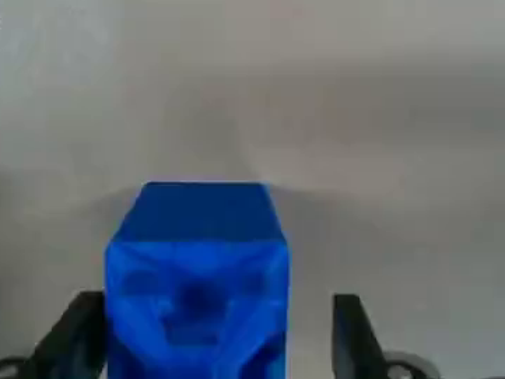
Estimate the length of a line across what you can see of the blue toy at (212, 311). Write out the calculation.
Physical span ≈ 4.1 cm
Edges: (107, 311), (286, 311)
Span in the image = 286 − 107 = 179 px
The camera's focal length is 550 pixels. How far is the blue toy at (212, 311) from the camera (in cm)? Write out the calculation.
Depth = focal length × physical span / span in the image = 550 × 4.1 / 179 = 12.6 cm
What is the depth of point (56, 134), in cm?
19.5
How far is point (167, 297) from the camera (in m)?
0.12
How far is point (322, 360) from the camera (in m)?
0.21
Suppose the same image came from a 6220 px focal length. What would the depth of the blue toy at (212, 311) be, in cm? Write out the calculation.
Depth = focal length × physical span / span in the image = 6220 × 4.1 / 179 = 142.5 cm
